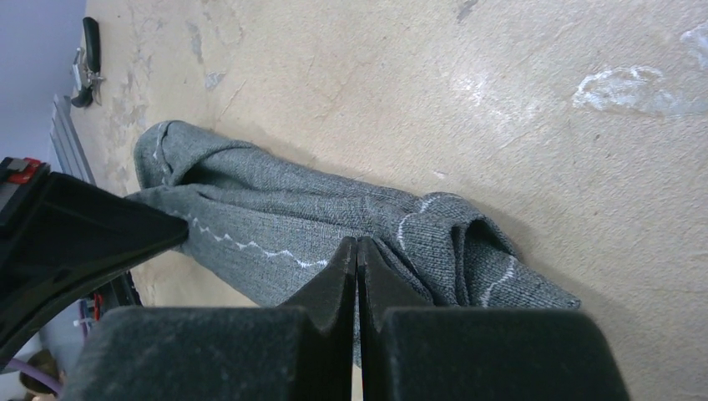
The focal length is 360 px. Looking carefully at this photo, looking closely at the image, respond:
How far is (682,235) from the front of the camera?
0.100 meters

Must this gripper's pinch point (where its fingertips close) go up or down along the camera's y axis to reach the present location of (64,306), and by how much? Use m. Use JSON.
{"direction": "down", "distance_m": 0.041}

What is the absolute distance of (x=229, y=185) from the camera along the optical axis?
222mm

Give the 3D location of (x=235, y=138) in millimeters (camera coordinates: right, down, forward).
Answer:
(-84, -46, 242)

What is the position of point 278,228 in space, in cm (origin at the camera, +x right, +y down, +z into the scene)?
(-4.1, 1.1, 17.9)

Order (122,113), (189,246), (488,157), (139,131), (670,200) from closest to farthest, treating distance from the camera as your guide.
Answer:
(670,200), (488,157), (189,246), (139,131), (122,113)

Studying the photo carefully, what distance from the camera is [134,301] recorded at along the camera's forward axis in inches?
14.83

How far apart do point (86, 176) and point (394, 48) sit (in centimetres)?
48.6

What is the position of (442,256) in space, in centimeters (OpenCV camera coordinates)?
(2.9, 1.7, 12.8)

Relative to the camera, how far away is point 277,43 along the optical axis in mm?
210

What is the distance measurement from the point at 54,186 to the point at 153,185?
2.39 inches

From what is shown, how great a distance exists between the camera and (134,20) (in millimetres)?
346

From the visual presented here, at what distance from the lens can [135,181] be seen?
0.364 metres

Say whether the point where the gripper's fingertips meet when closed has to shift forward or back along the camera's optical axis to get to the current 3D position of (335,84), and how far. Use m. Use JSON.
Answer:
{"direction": "forward", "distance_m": 0.032}

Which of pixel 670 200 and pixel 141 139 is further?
pixel 141 139

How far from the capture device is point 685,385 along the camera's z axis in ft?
0.332

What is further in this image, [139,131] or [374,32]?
[139,131]

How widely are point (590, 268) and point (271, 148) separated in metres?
0.172

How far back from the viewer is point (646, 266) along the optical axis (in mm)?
105

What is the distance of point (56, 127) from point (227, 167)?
0.525 metres

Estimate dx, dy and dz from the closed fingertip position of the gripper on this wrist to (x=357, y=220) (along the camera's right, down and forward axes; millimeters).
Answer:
(0, -9, 9)

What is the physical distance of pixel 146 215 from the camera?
0.239 meters

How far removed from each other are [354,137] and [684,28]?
12.1 cm

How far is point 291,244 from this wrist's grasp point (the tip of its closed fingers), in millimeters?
40

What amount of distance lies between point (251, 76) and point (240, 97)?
0.057ft

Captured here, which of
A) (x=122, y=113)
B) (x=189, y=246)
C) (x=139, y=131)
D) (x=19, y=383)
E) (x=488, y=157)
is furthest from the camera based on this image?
(x=19, y=383)
